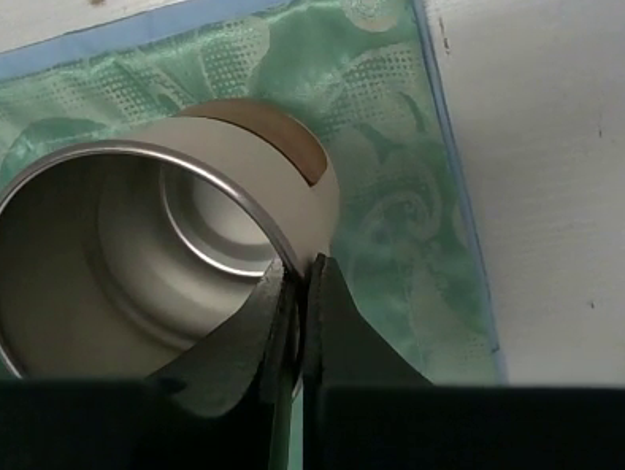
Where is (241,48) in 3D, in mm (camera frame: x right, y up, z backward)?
(-25, 67, -220)

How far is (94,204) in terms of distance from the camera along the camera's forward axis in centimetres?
18.1

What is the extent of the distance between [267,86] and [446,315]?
111 millimetres

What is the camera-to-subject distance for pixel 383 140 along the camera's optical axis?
0.22 metres

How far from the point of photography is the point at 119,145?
13.5 cm

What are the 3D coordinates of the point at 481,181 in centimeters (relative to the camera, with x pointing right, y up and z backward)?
(6.1, 1.9, -22.2)

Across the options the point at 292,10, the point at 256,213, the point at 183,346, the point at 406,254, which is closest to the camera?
the point at 256,213

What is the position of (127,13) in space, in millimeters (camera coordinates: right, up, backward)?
(-67, 81, -224)

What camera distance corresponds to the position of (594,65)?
202 millimetres

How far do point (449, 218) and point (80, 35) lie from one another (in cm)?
15.3

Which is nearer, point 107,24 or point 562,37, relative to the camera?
point 562,37

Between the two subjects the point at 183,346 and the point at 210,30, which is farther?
the point at 210,30

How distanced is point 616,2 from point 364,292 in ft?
0.45

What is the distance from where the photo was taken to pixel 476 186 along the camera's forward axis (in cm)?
22.3

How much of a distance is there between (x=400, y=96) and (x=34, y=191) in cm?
12.4

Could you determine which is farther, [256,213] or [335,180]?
[335,180]

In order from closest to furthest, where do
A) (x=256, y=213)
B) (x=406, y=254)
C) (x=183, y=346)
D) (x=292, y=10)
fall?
(x=256, y=213)
(x=183, y=346)
(x=292, y=10)
(x=406, y=254)

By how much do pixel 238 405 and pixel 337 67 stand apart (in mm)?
170

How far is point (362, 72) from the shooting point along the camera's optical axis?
0.707 feet

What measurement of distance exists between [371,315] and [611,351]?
0.09m

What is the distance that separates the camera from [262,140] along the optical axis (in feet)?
0.59

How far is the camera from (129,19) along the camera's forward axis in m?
0.22

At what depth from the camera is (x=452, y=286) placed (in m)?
0.24
